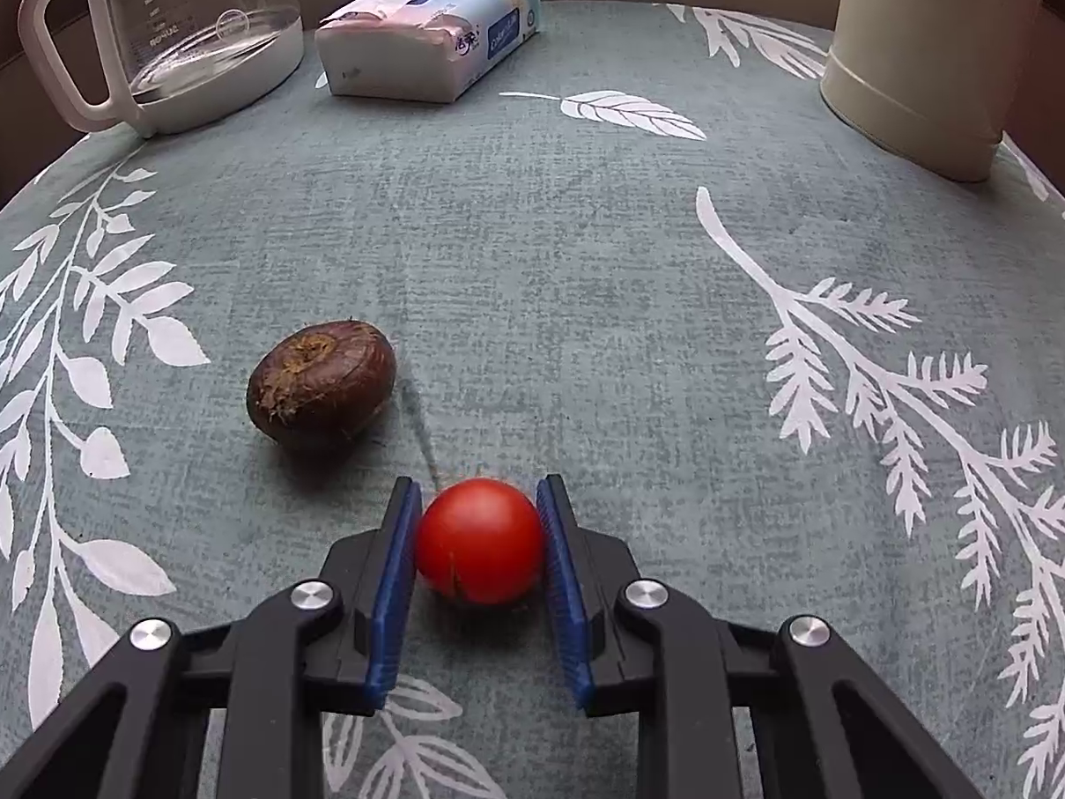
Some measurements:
Would you be wrong to say the dark brown fruit at (319, 387) is in neither the centre nor the left of the picture?

Yes.

If the dark brown fruit at (319, 387) were pushed sideways toward the image's nearest edge, would it go left or right?

Left.

